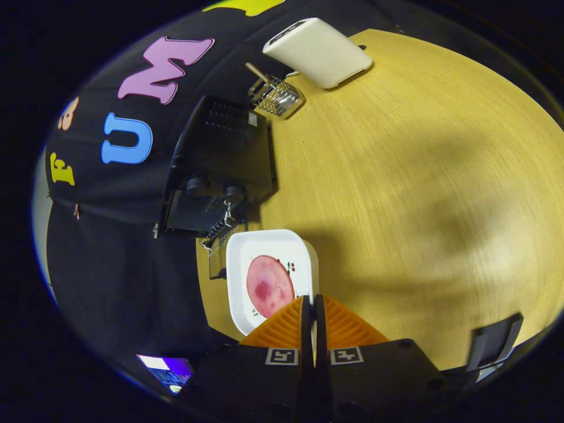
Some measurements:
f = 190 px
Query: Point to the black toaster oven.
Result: [222, 164]
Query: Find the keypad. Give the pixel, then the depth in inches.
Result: This photo doesn't show any keypad.
